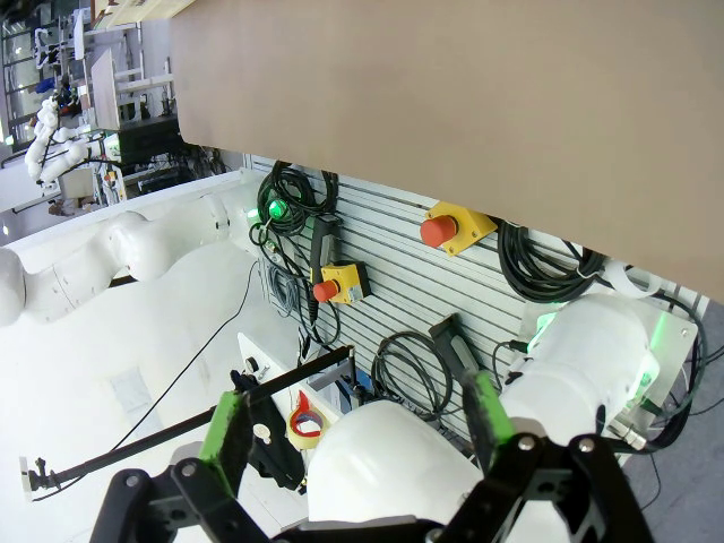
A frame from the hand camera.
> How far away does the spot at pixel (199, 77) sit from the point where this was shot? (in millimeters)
It's about 772 mm away.
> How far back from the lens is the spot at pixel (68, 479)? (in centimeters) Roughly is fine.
Somewhere near 44 cm.
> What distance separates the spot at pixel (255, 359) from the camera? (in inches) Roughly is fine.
47 in from the camera.
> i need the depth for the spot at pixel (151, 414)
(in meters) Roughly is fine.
The depth is 2.01 m.
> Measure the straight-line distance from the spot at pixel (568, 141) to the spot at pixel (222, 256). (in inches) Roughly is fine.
I get 77 in.
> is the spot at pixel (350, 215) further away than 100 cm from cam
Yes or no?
no
